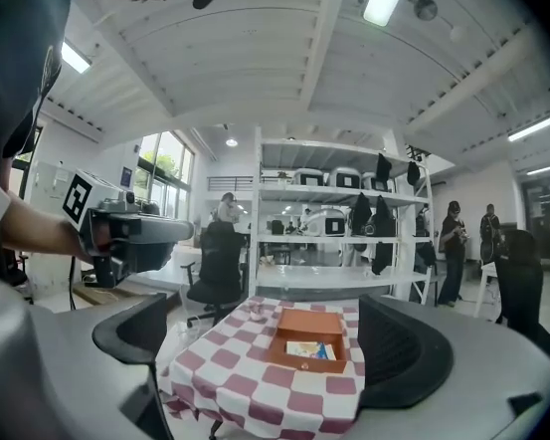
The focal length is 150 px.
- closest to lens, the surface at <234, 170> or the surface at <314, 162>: surface at <314, 162>
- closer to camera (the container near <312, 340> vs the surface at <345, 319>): container near <312, 340>
